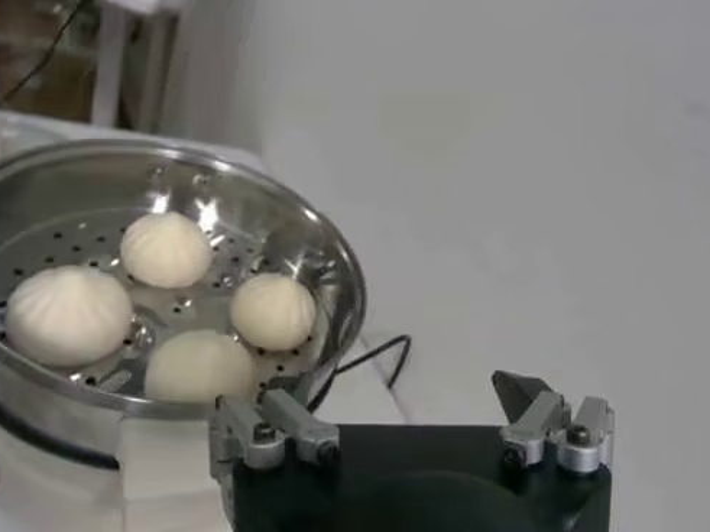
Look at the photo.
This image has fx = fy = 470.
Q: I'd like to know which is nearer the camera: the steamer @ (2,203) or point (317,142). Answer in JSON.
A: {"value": "steamer @ (2,203)"}
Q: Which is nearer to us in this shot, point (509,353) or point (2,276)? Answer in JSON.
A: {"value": "point (2,276)"}
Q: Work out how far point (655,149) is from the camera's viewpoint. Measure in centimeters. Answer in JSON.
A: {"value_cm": 36}
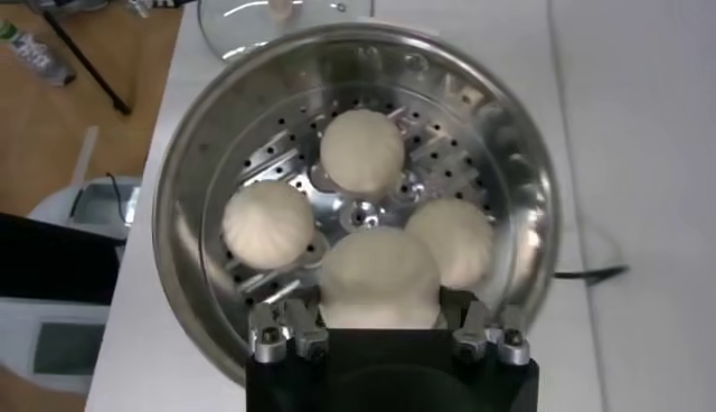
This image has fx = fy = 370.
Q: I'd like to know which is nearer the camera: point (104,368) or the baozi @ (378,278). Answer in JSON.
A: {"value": "baozi @ (378,278)"}
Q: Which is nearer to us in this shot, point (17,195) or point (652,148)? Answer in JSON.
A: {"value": "point (652,148)"}
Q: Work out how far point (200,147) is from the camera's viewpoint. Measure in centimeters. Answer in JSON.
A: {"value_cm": 31}
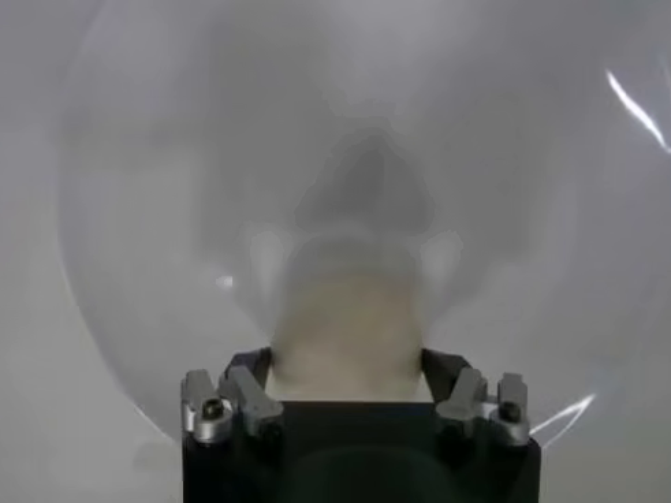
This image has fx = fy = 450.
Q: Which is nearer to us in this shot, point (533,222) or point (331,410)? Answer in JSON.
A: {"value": "point (331,410)"}
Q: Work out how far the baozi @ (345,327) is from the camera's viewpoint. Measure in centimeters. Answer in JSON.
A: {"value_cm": 23}
